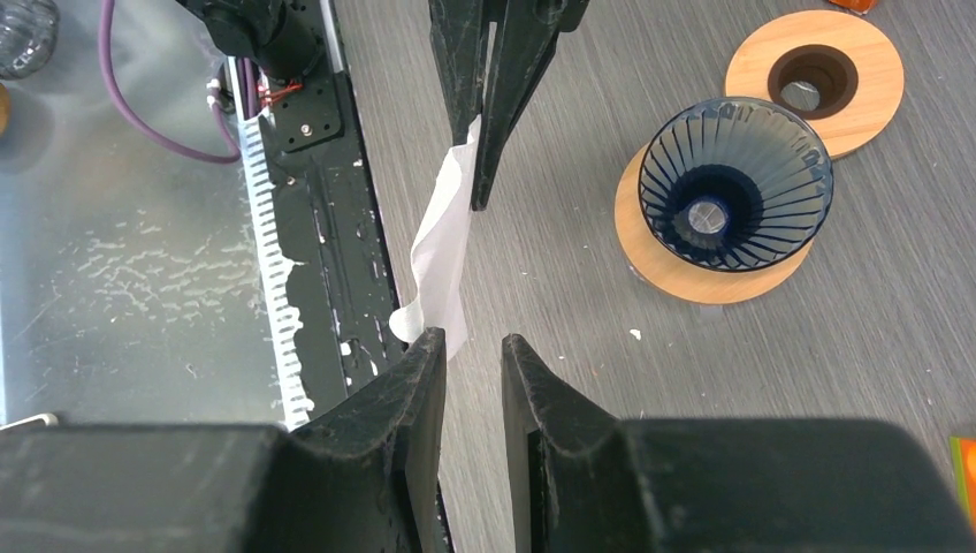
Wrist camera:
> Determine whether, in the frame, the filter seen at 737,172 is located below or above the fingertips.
above
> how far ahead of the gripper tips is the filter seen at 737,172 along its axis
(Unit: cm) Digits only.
16.8
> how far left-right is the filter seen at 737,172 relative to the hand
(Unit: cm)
right 16.2
